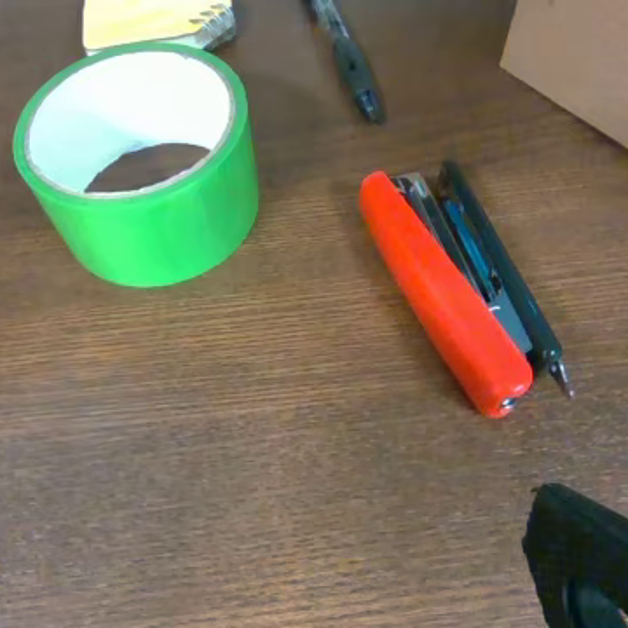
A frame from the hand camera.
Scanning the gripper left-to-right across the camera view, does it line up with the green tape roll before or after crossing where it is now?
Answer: Before.
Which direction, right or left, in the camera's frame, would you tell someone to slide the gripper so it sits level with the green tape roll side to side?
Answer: Left.
